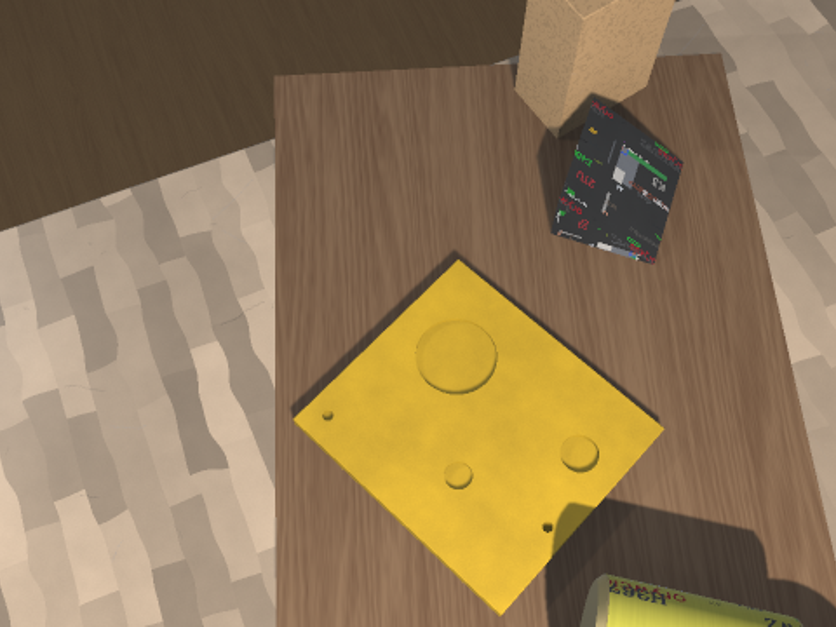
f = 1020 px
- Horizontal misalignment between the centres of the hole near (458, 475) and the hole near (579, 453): 7.5 cm
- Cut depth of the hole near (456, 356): 0.3 cm
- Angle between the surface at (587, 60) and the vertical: 0 deg
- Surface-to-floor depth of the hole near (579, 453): 0.4 cm
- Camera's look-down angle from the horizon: 66 deg
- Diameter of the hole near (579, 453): 2.4 cm
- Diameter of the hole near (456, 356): 5.2 cm
